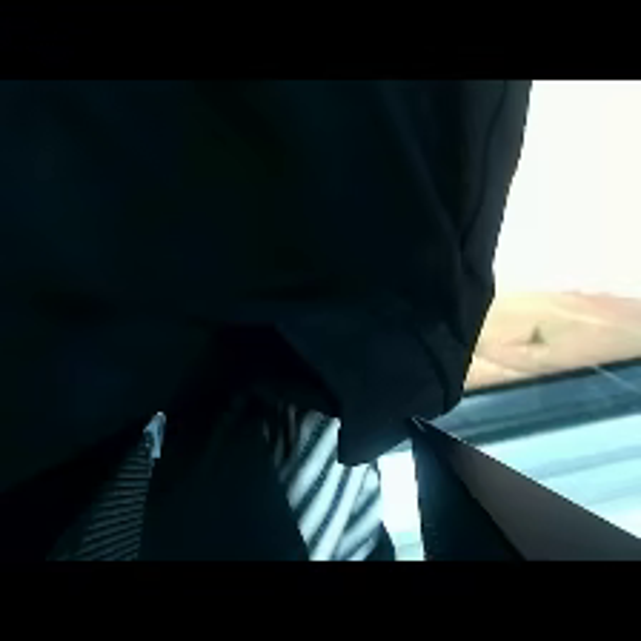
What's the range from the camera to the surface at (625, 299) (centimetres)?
28.9
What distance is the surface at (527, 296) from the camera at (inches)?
11.1
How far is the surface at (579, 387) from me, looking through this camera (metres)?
0.300
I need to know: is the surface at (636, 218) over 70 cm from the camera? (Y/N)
N
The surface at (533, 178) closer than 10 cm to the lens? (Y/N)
N
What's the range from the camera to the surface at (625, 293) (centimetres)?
28.9
